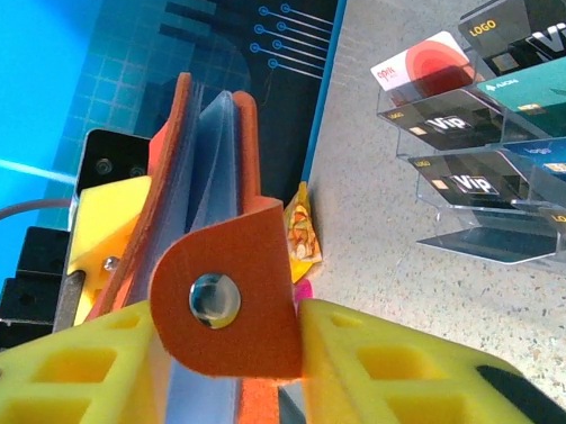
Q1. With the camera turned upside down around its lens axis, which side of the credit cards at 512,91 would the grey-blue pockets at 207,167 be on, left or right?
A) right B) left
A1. A)

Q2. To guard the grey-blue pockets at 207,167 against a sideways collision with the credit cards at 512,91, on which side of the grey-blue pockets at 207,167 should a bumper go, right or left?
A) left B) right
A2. B)

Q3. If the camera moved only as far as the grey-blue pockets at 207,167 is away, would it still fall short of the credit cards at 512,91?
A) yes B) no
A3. A)

